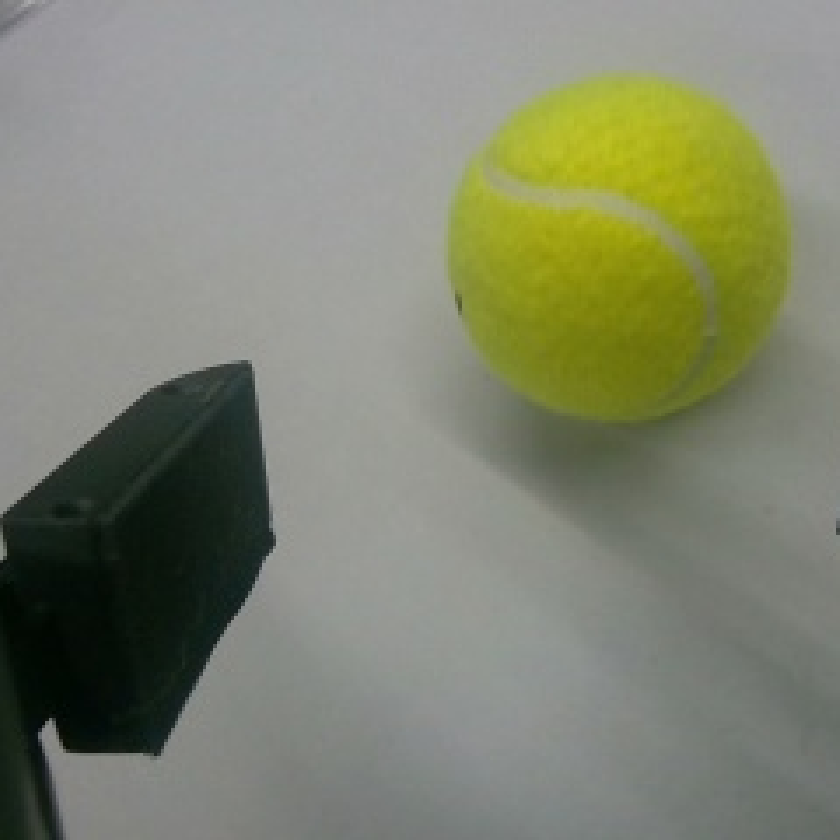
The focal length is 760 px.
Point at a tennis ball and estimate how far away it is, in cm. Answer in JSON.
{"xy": [621, 236], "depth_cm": 11.9}
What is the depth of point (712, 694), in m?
0.13
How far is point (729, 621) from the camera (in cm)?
13.7
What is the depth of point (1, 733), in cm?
5.2
